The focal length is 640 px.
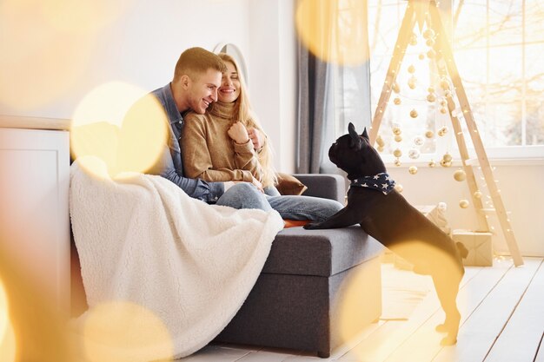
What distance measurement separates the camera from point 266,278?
6.97ft

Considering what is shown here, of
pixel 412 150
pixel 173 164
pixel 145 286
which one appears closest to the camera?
pixel 145 286

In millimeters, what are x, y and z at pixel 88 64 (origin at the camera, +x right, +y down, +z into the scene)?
(-782, -496, 2738)

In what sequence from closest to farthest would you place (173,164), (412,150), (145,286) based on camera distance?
(145,286) → (173,164) → (412,150)

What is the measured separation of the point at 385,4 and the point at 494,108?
1069 mm

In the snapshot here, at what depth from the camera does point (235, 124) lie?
2713 millimetres

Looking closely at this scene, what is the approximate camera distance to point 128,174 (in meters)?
2.18

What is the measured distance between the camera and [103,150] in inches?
96.0

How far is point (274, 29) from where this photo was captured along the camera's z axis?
13.8 ft

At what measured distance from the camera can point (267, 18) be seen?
13.9 feet

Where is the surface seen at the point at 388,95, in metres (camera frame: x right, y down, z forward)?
(0.72, -0.52, 3.95)

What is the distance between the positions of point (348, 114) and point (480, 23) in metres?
1.08

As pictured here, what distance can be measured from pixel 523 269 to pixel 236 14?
91.3 inches

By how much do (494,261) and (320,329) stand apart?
2.29 m

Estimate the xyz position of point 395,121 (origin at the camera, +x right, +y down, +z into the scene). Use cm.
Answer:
(88, -42, 459)

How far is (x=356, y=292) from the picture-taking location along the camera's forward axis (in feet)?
7.54

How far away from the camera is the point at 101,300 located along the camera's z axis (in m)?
2.05

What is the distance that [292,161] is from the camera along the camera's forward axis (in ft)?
14.6

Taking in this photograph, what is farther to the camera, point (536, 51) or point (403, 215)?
point (536, 51)

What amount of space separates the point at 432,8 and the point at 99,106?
212cm

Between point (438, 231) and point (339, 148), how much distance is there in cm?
46

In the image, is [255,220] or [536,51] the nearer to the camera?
[255,220]

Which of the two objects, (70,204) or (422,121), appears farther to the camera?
(422,121)
